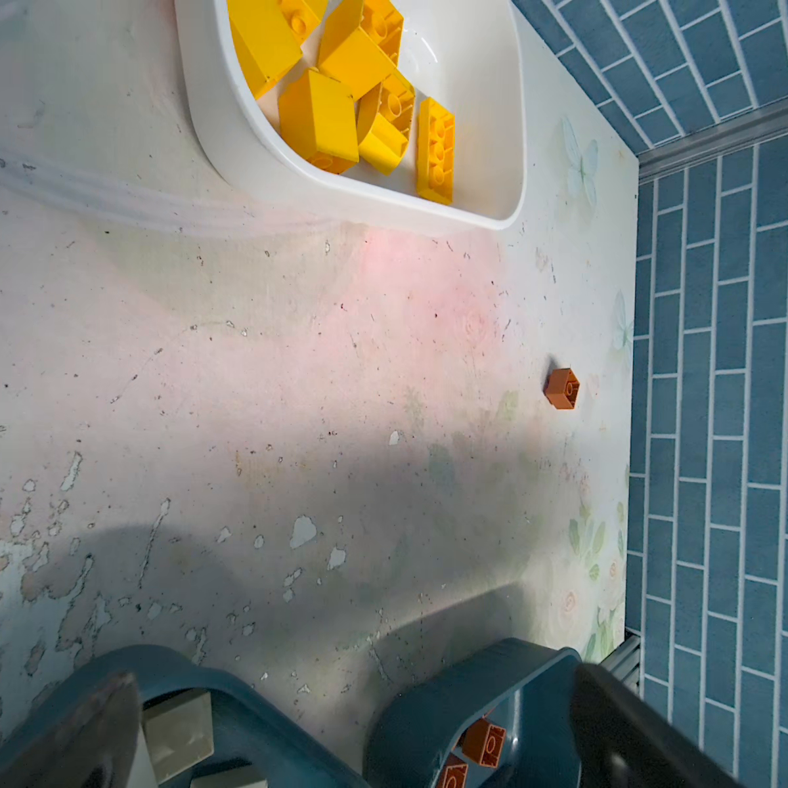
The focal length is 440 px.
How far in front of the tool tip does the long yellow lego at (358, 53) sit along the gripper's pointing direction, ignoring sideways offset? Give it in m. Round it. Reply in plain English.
Only counting the approach direction, the long yellow lego at (358, 53) is forward of the fingertip plane by 0.26 m.
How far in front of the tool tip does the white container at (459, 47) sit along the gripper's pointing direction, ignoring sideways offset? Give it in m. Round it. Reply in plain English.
Only counting the approach direction, the white container at (459, 47) is forward of the fingertip plane by 0.36 m.
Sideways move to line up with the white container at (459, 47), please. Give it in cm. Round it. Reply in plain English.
The lateral move that lines the hand up with the white container at (459, 47) is 9 cm right.
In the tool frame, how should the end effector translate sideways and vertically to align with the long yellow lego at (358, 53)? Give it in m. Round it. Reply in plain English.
To center the long yellow lego at (358, 53) on the tool axis, the gripper moves 0.01 m right and 0.16 m up.
